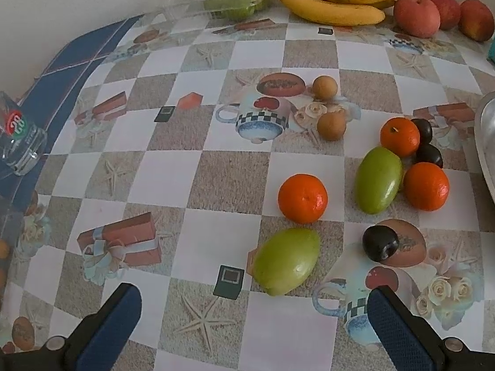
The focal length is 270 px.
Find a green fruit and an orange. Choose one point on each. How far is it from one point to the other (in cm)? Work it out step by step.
Green fruit: pixel (285, 260), depth ≈ 17.0 cm
Orange: pixel (302, 198), depth ≈ 18.6 cm
Difference in the image plane ≈ 4.2 cm
Depth difference = 18.6 − 17.0 = 1.6 cm
Distance = √(difference in the image plane² + depth difference²) = √(4.2² + 1.6²) = 4.5 cm
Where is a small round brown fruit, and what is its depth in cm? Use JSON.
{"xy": [332, 124], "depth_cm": 21.9}
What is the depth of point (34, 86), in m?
0.428
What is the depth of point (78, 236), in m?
0.238
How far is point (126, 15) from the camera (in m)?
0.453
